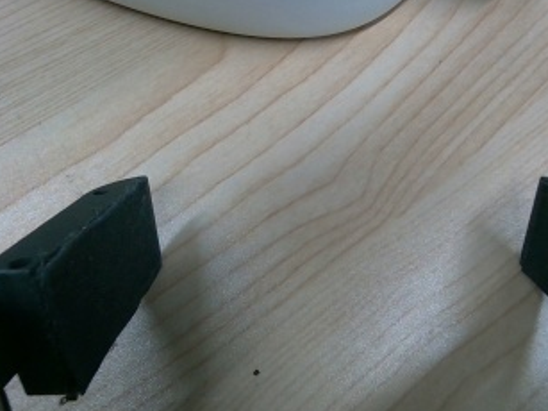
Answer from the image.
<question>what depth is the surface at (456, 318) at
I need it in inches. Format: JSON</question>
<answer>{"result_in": 3.5}</answer>
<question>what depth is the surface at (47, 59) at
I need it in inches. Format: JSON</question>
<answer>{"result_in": 5.0}</answer>
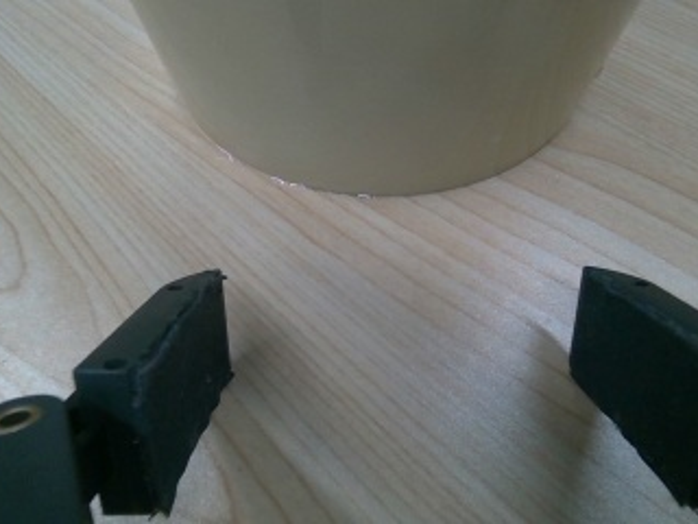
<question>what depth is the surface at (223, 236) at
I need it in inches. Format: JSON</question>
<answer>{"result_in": 4.8}</answer>
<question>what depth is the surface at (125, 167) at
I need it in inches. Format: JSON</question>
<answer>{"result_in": 5.2}</answer>
